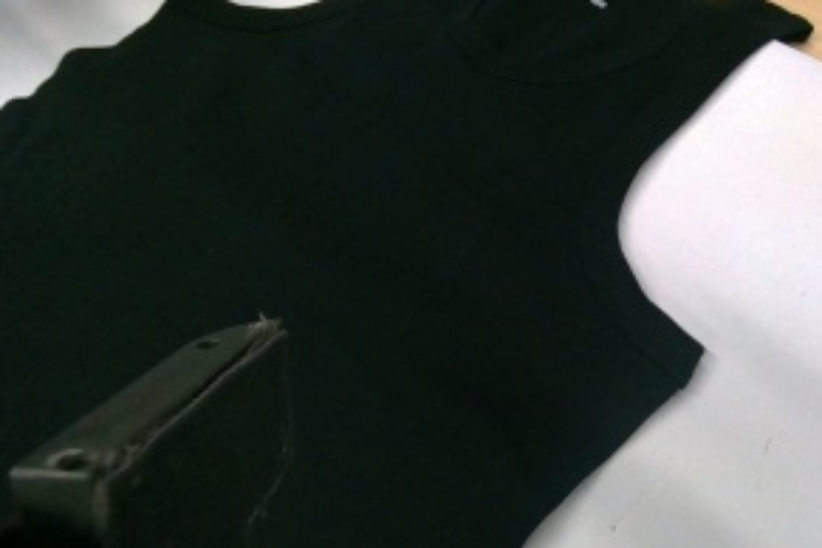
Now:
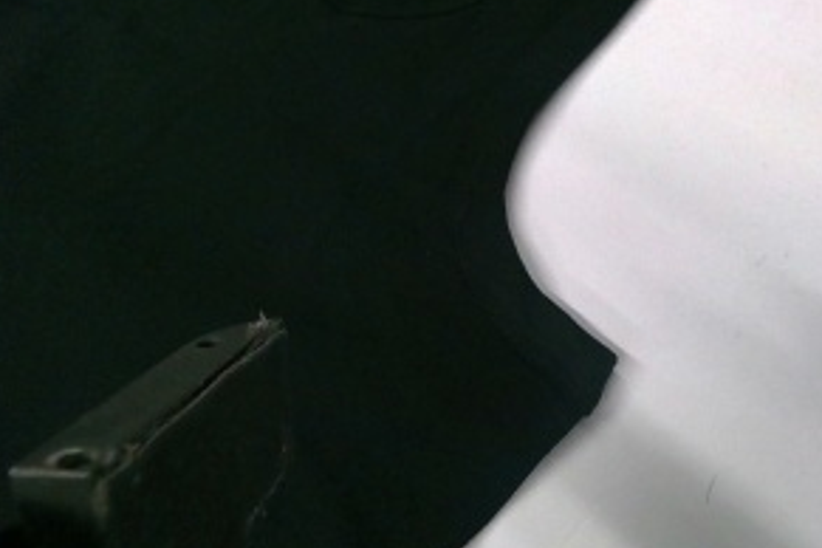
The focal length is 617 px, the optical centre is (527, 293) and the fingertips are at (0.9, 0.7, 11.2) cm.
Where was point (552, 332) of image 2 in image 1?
[655, 327]
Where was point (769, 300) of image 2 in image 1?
[810, 322]
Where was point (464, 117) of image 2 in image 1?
[584, 165]
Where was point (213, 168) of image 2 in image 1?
[382, 182]
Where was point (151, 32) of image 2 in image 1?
[320, 69]
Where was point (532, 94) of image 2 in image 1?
[635, 154]
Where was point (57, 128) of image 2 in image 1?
[244, 137]
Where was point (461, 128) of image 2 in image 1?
[583, 173]
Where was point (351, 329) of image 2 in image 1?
[501, 313]
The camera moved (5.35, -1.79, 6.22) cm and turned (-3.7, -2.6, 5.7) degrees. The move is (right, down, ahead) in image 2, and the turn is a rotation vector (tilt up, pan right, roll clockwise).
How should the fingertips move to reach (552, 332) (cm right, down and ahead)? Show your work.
Match in image 1: (655, 327)
Lens distortion: small
Corrected for the turn = (655, 327) rotated by (3.7, 2.6, -5.7) degrees = (685, 273)
Disparity in x = 685 - 552 = 133 px
Pixels from centre = 685 - 527 = 158 px
Depth = (focal length * move right - pixels from centre * move ahead) / disparity = (617 * 5.35 - 158 * 6.22) / 133 = (3300.95 - 982.76) / 133 = 2318.19 / 133 = 17.4 cm
Right of the camera = (x - centre x) * depth / focal length = (552 - 527) * 17.4 / 617 = 0.7 cm
Down from the camera = (y - centre y) * depth / focal length = (332 - 293) * 17.4 / 617 = 1.1 cm
Offset = (right, down, depth) - fingertips = (0.7, 1.1, 17.4) - (0.9, 0.7, 11.2) = (-0.2, 0.4, 6.2) cm
Between the fingers? no
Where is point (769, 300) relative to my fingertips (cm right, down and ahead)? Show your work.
Match in image 1: (810, 322)
Lens distortion: small
Corrected for the turn = (810, 322) rotated by (3.7, 2.6, -5.7) degrees = (844, 252)
Disparity in x = 844 - 769 = 75 px
Pixels from centre = 844 - 527 = 317 px
Depth = (focal length * move right - pixels from centre * move ahead) / disparity = (617 * 5.35 - 317 * 6.22) / 75 = (3300.95 - 1971.74) / 75 = 1329.21 / 75 = 17.7 cm
Right of the camera = (x - centre x) * depth / focal length = (769 - 527) * 17.7 / 617 = 6.9 cm
Down from the camera = (y - centre y) * depth / focal length = (300 - 293) * 17.7 / 617 = 0.2 cm
Offset = (right, down, depth) - fingertips = (6.9, 0.2, 17.7) - (0.9, 0.7, 11.2) = (6.0, -0.5, 6.5) cm
Between the fingers? no
